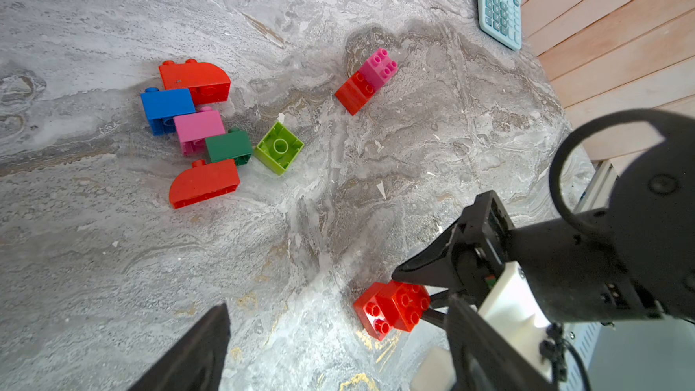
If the gripper sweeps from the far left of the camera view to the far right, does it pass the pink brick at column 200, row 125 after or before passing its current position?
before

Swinging the camera right or left would put the pink brick at column 200, row 125 closer to the centre of view. Which is it?
left

